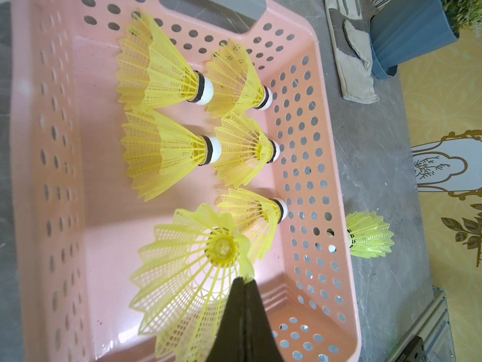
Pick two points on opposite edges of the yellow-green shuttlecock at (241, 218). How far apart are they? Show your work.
Physical span ≈ 6.2 cm
Edges: (217, 207), (274, 234)
Span in the image = √((274 - 217)² + (234 - 207)²) = 63 px
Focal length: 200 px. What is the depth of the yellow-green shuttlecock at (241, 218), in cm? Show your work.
Distance = focal length × physical span / span in the image = 200 × 6.2 / 63 = 19.7 cm
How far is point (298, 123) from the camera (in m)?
0.22
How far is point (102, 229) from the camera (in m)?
0.15
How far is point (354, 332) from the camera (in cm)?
18.2
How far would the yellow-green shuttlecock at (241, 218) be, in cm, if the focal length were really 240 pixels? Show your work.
Distance = focal length × physical span / span in the image = 240 × 6.2 / 63 = 23.6 cm
